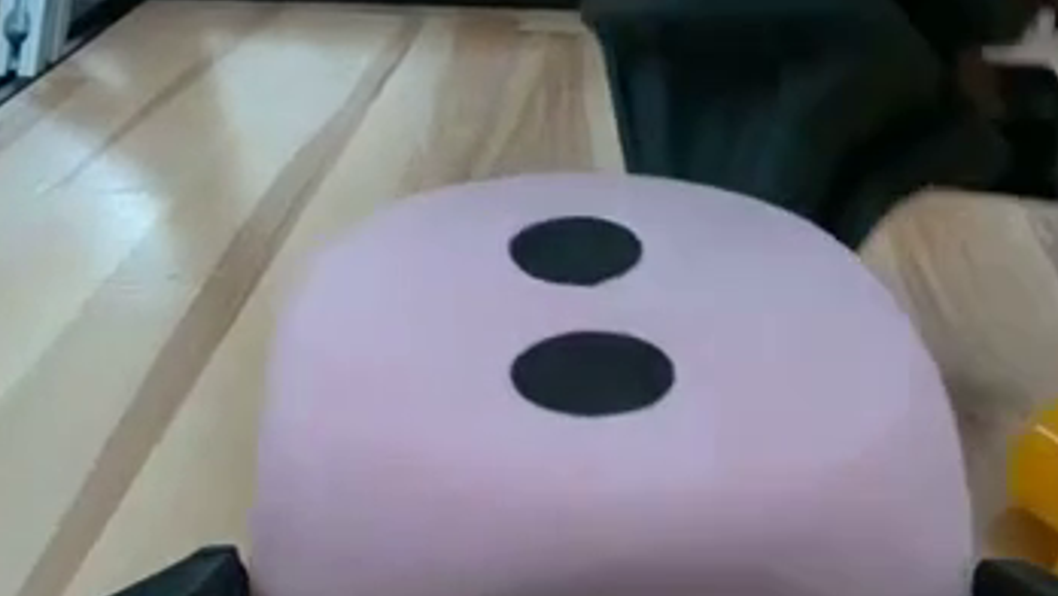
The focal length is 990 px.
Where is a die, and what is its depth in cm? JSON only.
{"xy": [612, 518], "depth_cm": 9.1}
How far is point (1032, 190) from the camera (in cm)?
22.4
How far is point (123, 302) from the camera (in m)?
0.266
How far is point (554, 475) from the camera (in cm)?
9.3
